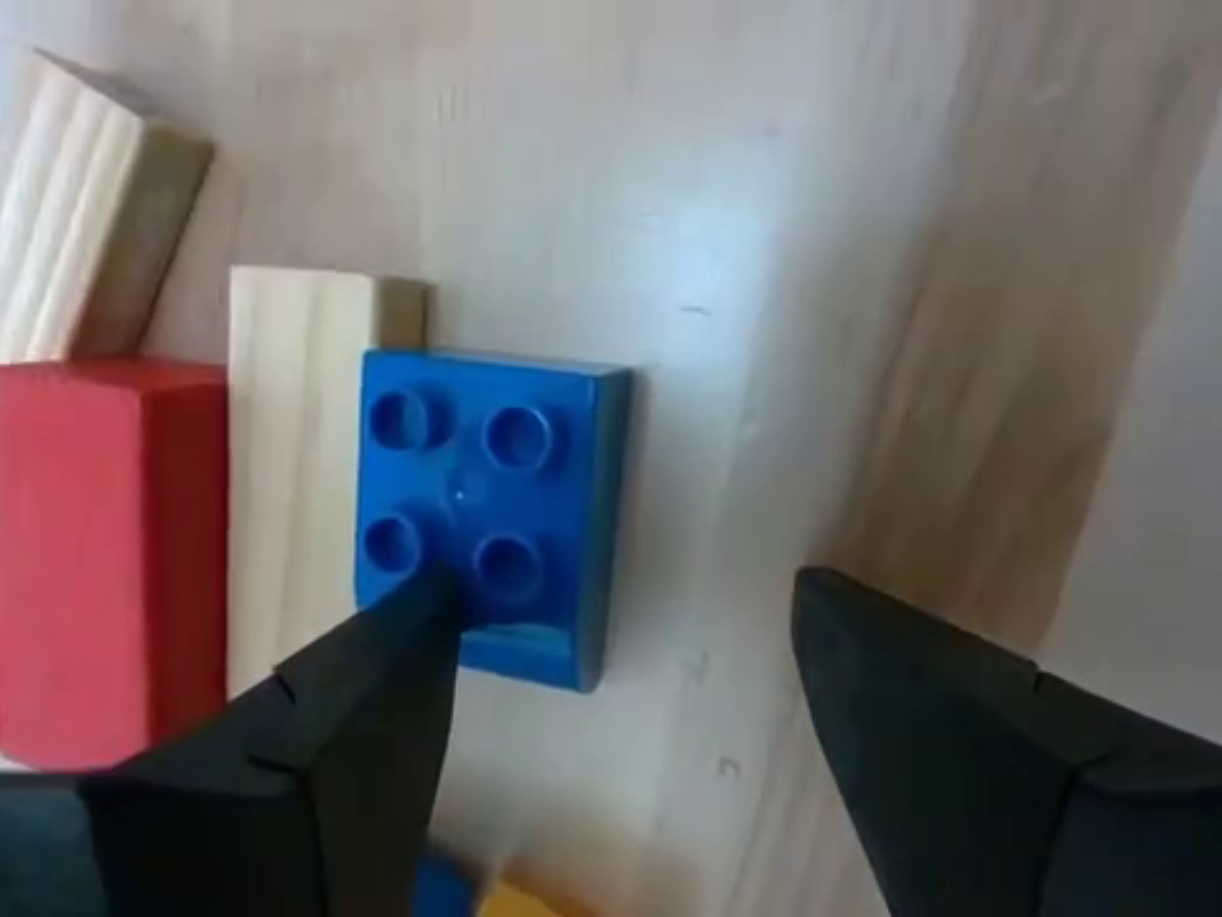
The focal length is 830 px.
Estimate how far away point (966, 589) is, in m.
0.10
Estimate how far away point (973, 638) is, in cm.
8.2
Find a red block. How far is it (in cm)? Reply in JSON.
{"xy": [108, 429], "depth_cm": 10.1}
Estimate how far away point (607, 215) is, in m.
0.11
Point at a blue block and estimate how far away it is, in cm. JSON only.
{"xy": [492, 436], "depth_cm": 9.8}
